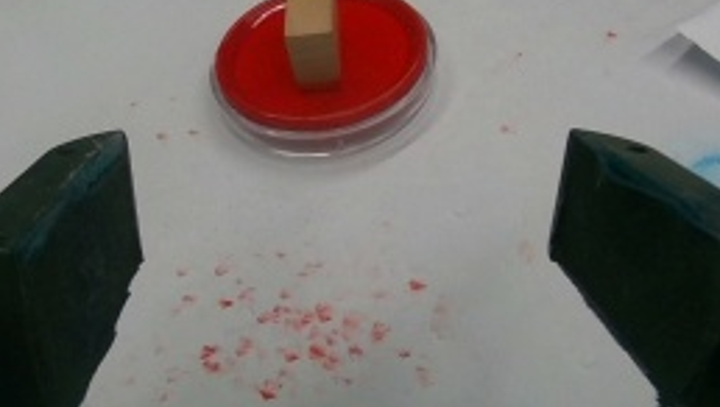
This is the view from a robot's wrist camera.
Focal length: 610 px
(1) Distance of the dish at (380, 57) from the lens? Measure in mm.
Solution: It's 211 mm away.
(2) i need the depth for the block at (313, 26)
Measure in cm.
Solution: Depth: 18.6 cm.
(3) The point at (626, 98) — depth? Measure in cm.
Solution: 20.7 cm or so.
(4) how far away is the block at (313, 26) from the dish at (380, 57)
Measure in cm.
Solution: Looks like 3.3 cm.
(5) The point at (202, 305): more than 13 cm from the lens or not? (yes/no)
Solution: Yes.
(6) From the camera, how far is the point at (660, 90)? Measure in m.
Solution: 0.208 m, roughly.
